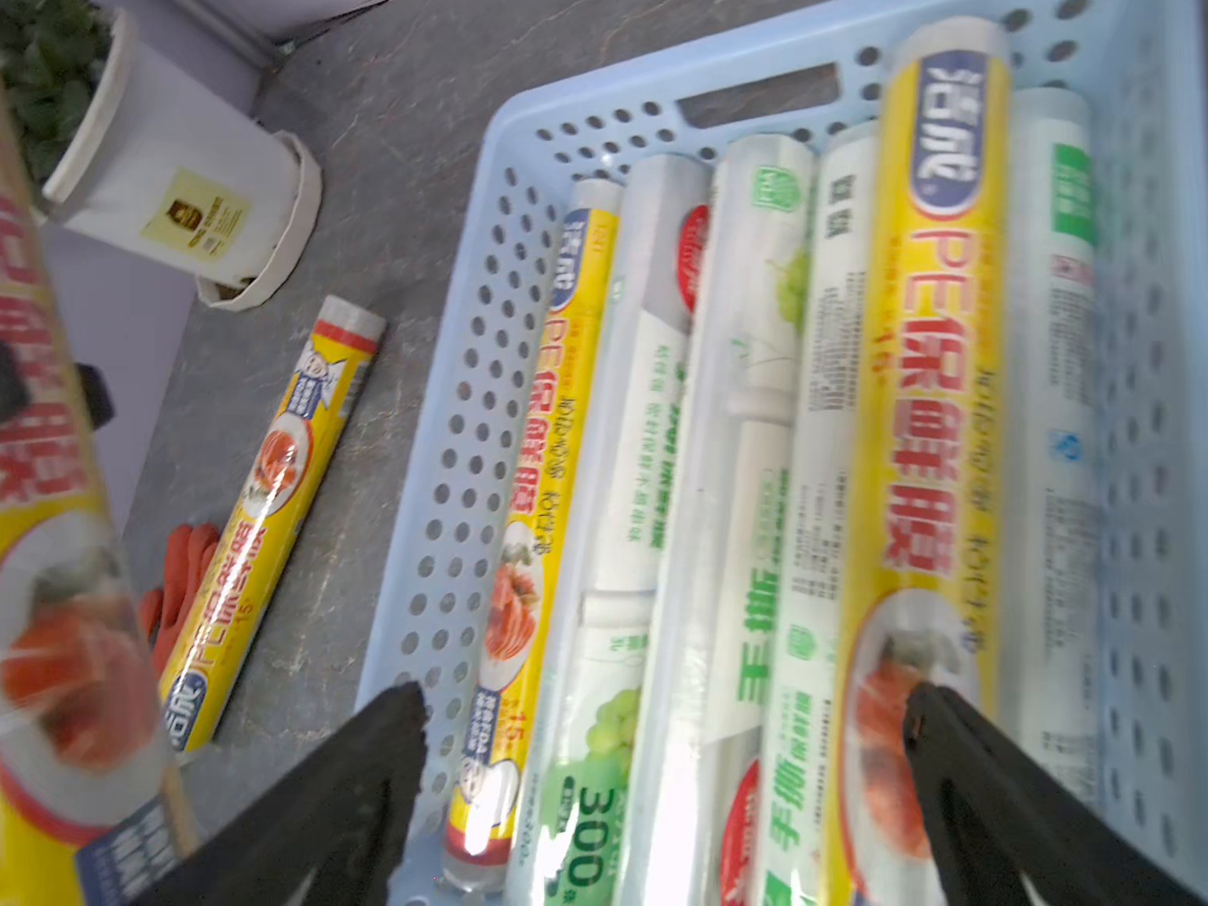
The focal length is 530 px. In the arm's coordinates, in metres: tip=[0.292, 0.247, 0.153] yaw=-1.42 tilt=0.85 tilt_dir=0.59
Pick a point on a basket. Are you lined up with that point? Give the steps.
Basket: pixel (1104, 24)
Spot straight below the gripper: (785, 665)
Error right in the picture ≈ 0.115 m
Error up in the picture ≈ 0.183 m
Picture right, in the arm's axes = (cos(yaw), sin(yaw)) = (cos(-1.42), sin(-1.42)) = (0.150, -0.989)
Picture up, in the arm's axes = (-sin(yaw), cos(yaw)) = (0.989, 0.150)
Move = error right * picture right + error up * picture up = 0.115 * (0.150, -0.989) + 0.183 * (0.989, 0.150) = (0.198, -0.086) m
Target = tip + move = (0.292, 0.247) + (0.198, -0.086) = (0.490, 0.161) m
Length of the move = sqrt(0.198^2 + (-0.086)^2) = 0.216 m
Lined up (within 0.02 m)? 0.216 >= 0.02, so no
